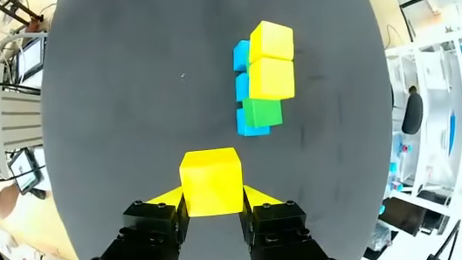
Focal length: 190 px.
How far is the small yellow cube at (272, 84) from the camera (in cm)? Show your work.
Real size: about 3.2 cm
Endpoints: (272, 58), (272, 99)
Size in pixels = 99 - 58 = 41 px
Distance from the camera = focal length * real size / size in pixels = 190 * 3.2 / 41 = 14.8 cm
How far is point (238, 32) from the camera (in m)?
0.222
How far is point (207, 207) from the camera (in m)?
0.087
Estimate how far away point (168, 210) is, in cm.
6.9
